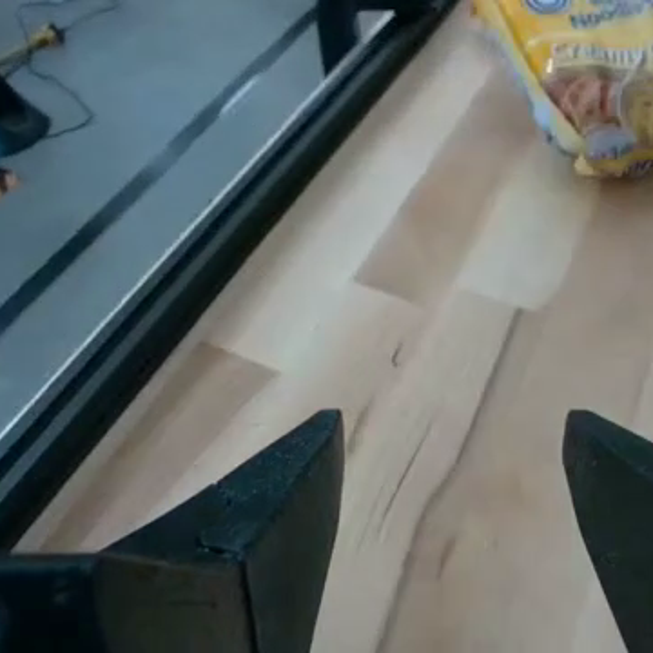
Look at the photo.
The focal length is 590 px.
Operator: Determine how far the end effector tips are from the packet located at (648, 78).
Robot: 23.6 cm
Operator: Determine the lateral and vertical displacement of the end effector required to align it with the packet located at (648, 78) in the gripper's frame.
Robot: right 10.4 cm; up 7.3 cm
